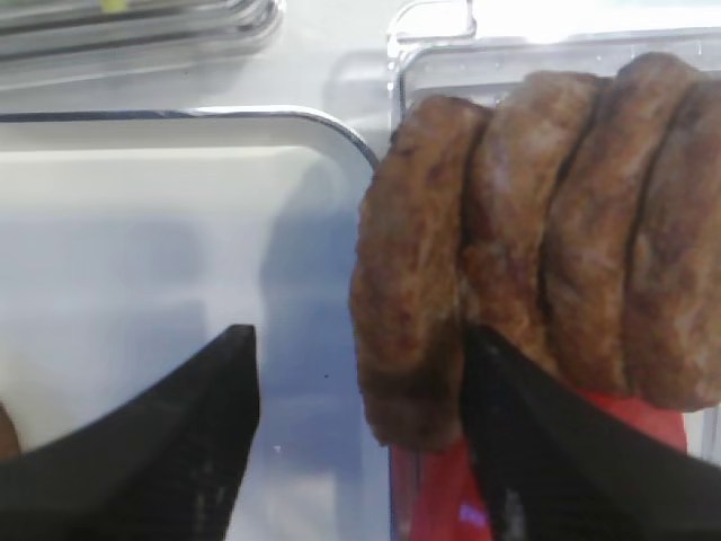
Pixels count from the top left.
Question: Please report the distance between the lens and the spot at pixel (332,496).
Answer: ~0.204 m

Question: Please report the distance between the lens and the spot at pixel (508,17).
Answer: ~0.172 m

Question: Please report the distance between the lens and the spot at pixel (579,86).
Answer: ~0.125 m

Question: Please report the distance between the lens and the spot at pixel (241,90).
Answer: ~0.174 m

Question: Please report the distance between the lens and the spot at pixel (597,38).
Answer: ~0.175 m

